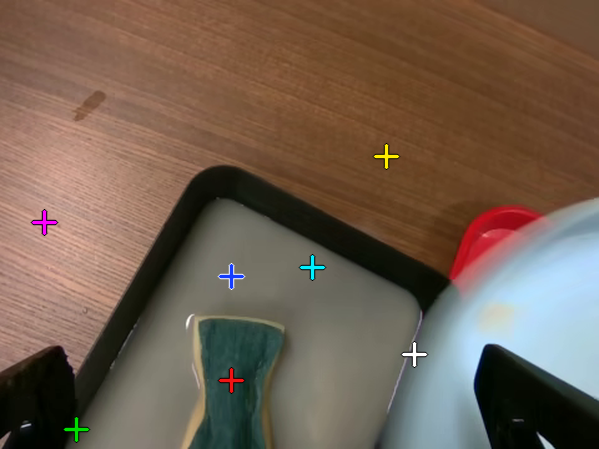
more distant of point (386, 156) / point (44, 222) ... point (386, 156)
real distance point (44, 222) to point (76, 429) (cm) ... 13.0
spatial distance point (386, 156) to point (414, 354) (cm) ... 14.9
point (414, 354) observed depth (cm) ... 27.7
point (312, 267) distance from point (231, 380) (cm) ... 9.3
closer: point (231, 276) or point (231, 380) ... point (231, 380)
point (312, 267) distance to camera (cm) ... 28.1
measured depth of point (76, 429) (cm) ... 22.5
